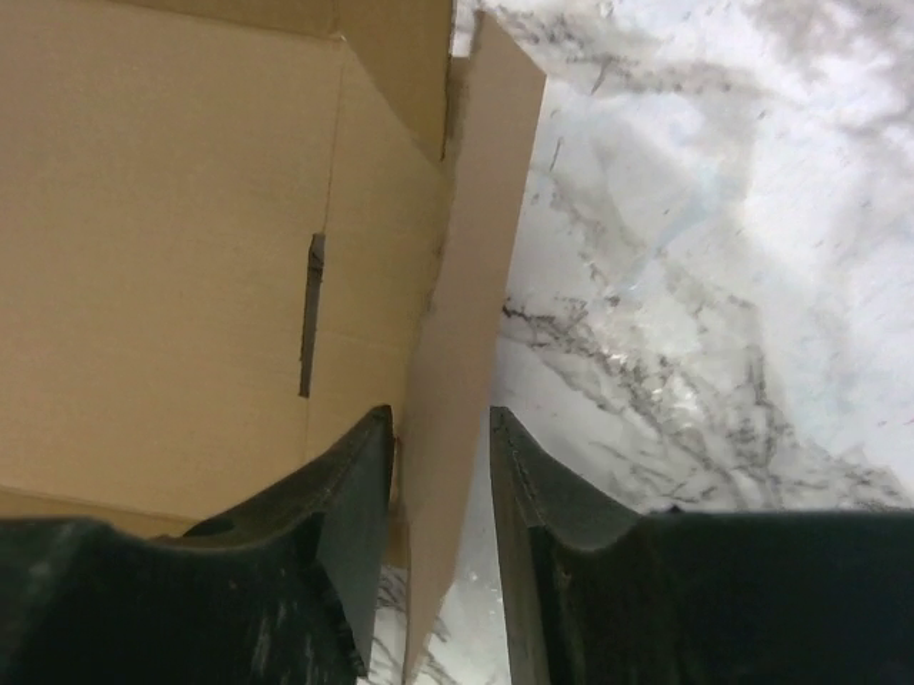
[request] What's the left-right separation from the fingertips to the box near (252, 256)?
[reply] Left by 0.069 m
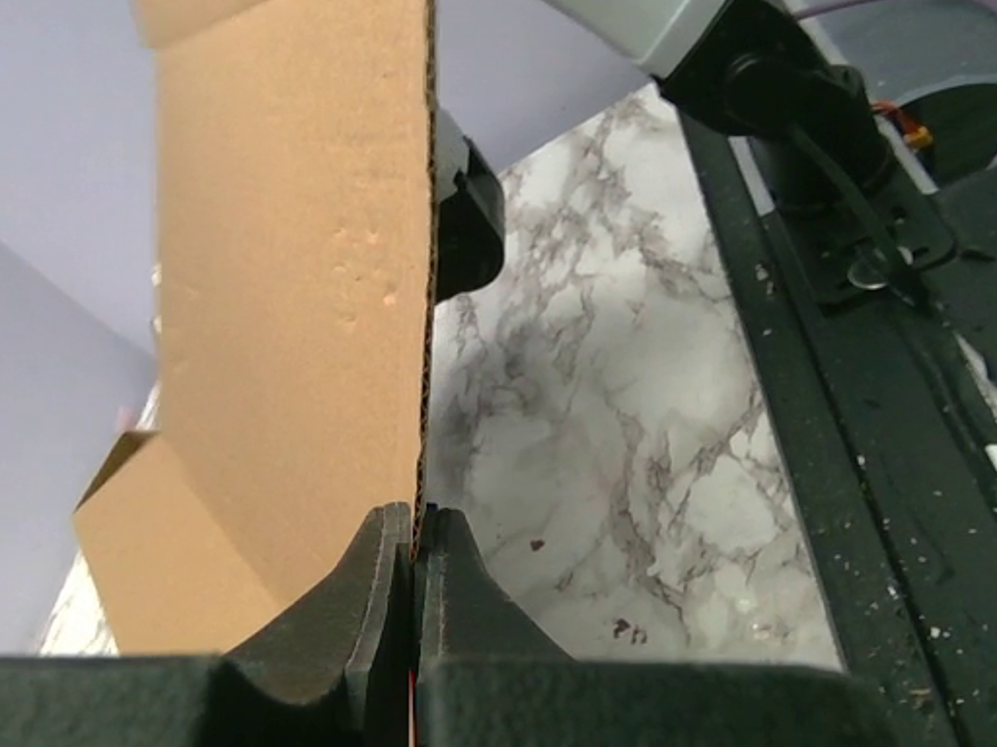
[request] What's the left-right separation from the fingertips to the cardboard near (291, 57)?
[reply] Left by 0.036 m
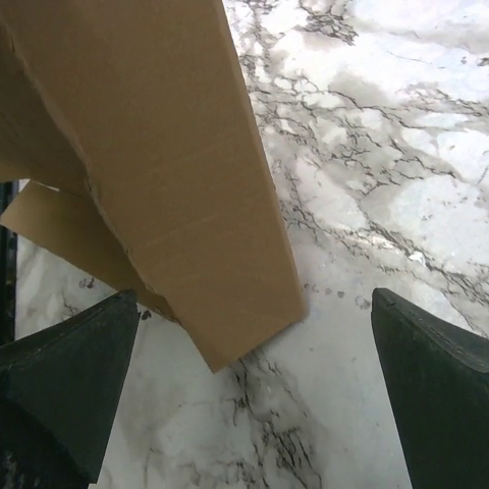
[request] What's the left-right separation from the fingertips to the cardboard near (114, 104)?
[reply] Left by 0.041 m
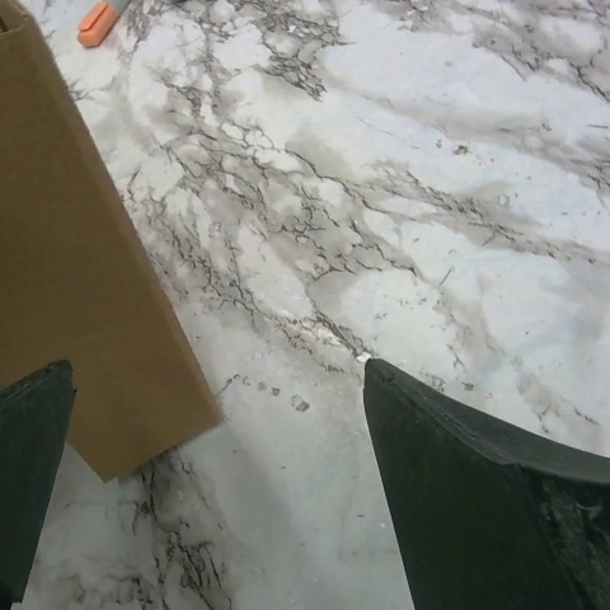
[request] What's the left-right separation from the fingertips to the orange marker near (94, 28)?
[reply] Left by 0.123 m
